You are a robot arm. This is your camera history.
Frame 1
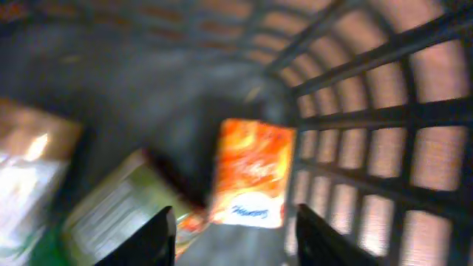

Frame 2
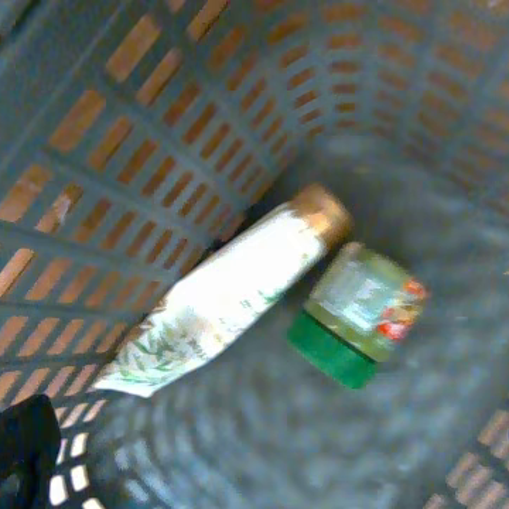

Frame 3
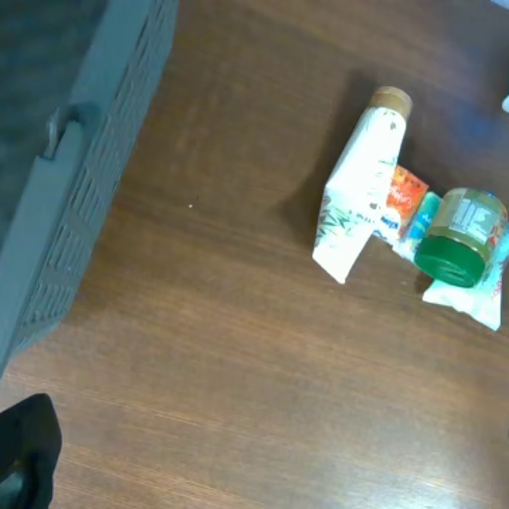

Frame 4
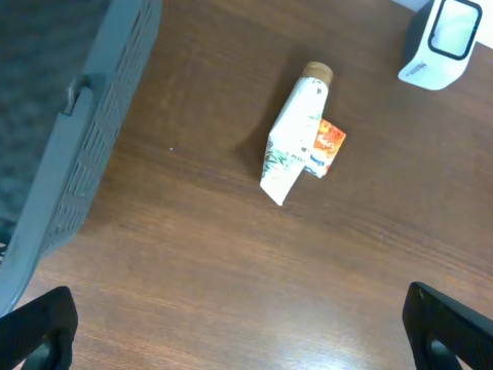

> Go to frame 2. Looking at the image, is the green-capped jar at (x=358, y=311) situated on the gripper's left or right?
right
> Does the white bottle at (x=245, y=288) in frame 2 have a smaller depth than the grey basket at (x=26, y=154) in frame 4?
Yes.
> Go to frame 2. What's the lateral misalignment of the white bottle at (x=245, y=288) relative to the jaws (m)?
0.031 left
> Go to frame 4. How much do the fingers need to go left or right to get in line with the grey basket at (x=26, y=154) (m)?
0.282 left
